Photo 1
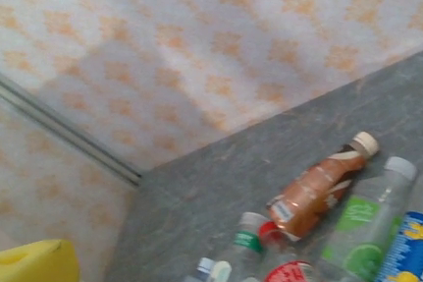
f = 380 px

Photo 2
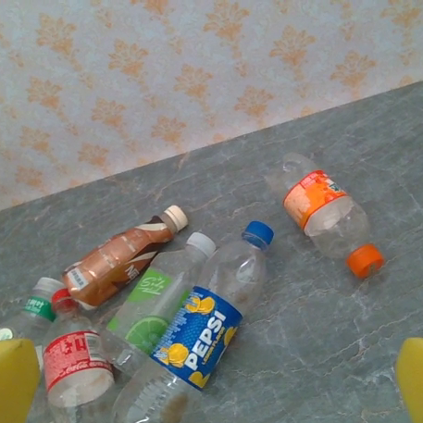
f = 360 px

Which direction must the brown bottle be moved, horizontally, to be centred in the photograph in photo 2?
right
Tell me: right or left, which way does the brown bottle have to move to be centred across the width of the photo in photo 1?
left
